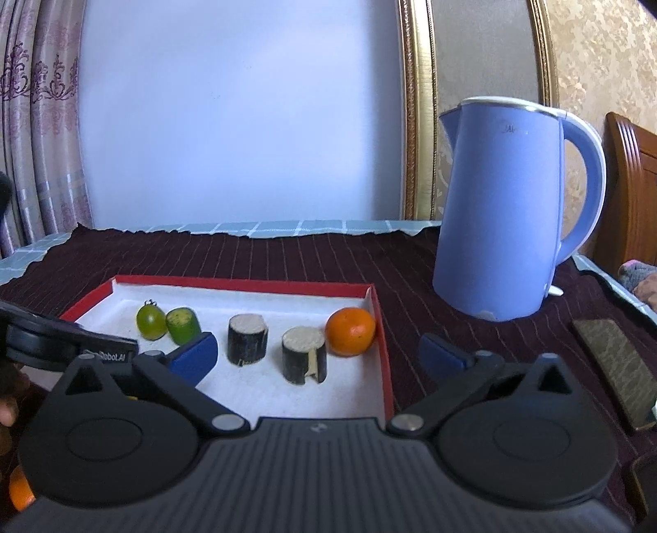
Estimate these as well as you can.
Q: i need the depth for the spot at pixel (473, 459)
A: Looks like 4.2 cm.
Q: the depth at the spot at pixel (264, 56)?
A: About 70.2 cm from the camera.
Q: Find the distance between the spot at pixel (282, 119) and the spot at pixel (133, 107).
A: Looks like 56.1 cm.
Q: What's the range from the camera to the spot at pixel (133, 107)?
A: Maybe 81.5 cm.
